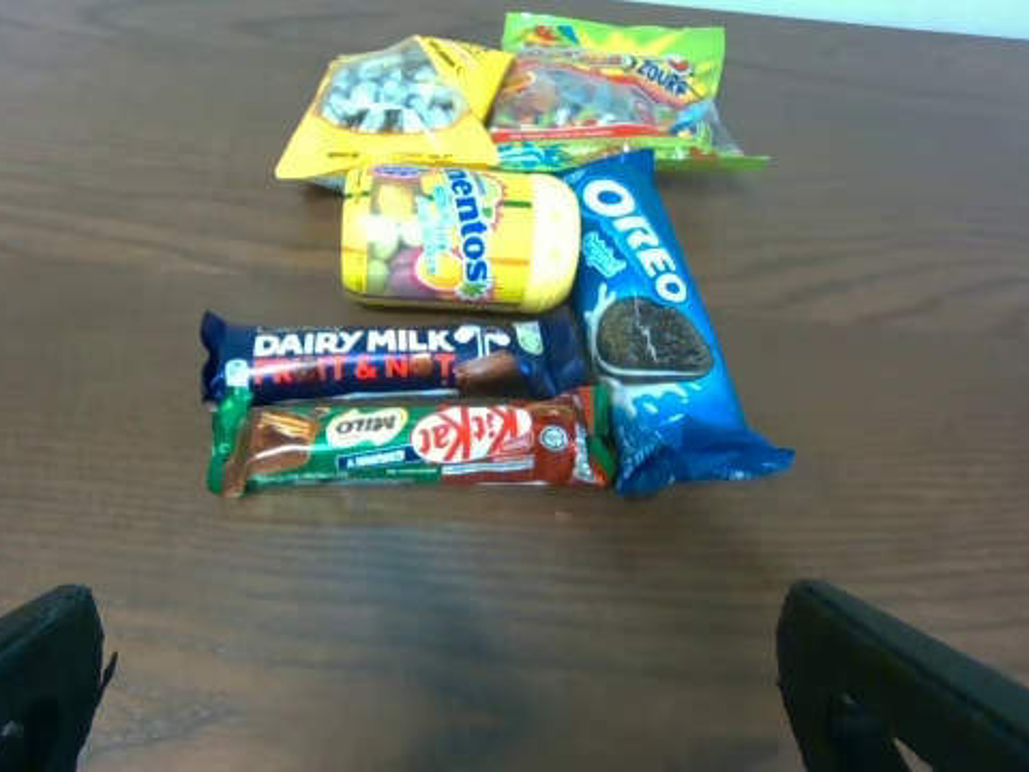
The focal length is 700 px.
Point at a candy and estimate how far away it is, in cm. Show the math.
Pixel: (528, 442)
Edge pixels: (213, 441), (605, 441)
Size in the image = 605 - 213 = 392 px
Real size: about 13.2 cm
Depth = focal length * real size / size in the image = 700 * 13.2 / 392 = 23.6 cm
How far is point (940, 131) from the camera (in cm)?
43.5
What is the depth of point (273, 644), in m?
0.208
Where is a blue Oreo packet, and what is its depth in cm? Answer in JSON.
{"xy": [684, 438], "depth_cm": 22.1}
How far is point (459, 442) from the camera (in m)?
0.230
